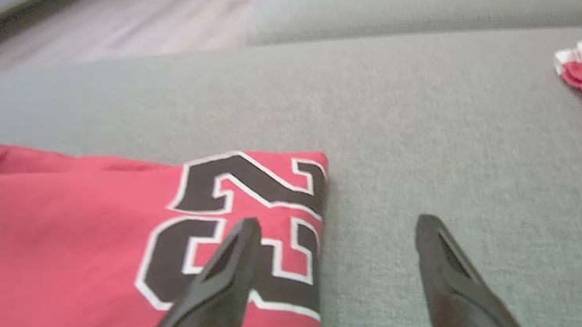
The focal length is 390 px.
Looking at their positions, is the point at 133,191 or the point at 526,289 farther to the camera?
the point at 133,191

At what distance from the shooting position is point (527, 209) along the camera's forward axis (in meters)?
0.18

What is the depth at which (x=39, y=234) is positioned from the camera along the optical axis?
184 mm

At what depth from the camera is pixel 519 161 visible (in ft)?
0.67

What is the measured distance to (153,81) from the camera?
38.0 cm

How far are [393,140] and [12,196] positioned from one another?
0.668 feet

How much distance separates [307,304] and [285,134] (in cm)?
14.1

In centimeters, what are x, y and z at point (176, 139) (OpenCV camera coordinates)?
(-8.0, -1.6, 28.2)

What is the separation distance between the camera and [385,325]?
15.1 centimetres

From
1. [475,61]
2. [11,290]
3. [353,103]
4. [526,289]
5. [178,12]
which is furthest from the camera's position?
[178,12]

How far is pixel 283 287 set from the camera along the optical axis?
14.1cm

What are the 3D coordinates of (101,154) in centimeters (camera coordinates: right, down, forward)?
(-13.3, -0.5, 28.7)

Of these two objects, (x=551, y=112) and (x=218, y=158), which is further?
(x=551, y=112)

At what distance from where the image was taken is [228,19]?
1838 millimetres

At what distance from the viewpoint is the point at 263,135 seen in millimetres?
264

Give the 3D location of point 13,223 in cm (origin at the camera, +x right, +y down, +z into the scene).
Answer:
(-13.1, 2.9, 19.1)

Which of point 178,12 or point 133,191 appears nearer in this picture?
point 133,191

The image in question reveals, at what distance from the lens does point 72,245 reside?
176mm

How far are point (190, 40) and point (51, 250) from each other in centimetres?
163.8

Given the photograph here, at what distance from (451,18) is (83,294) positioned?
21.08 inches

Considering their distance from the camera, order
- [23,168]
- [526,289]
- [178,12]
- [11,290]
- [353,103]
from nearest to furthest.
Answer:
[526,289] → [11,290] → [23,168] → [353,103] → [178,12]

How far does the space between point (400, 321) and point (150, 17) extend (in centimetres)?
223.5

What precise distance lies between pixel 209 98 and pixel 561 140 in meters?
0.25
